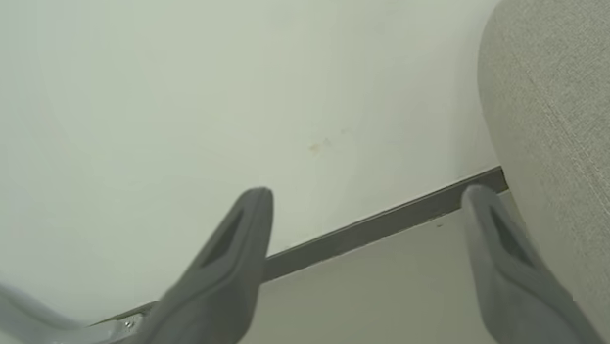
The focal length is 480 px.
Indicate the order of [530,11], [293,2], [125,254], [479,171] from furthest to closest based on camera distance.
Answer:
[125,254]
[479,171]
[293,2]
[530,11]

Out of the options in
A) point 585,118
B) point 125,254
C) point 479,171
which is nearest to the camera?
point 585,118

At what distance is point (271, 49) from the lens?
0.609 metres

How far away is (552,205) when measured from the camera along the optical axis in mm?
299

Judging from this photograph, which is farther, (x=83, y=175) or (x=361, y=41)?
(x=83, y=175)

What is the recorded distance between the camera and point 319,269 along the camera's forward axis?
826 mm

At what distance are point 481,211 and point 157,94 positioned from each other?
61.9cm

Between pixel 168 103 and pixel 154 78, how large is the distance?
0.037 m

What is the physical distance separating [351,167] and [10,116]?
464 millimetres

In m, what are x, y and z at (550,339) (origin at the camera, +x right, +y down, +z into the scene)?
(0.037, 0.025, 0.066)

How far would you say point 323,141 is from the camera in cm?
68.7

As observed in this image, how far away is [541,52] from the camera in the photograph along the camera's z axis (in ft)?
1.159

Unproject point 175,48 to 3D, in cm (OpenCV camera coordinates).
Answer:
(-15.5, -15.0, 62.0)

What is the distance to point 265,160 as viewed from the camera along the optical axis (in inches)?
28.12

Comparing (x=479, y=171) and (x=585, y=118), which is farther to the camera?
(x=479, y=171)

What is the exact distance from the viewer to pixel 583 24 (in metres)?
0.330

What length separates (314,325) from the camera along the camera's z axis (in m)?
0.742

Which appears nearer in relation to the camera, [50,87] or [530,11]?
[530,11]

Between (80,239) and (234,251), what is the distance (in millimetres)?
826

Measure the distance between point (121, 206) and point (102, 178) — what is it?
0.054 meters

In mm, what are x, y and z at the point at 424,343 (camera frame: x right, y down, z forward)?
(158, 229, 612)

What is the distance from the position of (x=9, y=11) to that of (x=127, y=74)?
0.142m

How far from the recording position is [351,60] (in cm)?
60.7
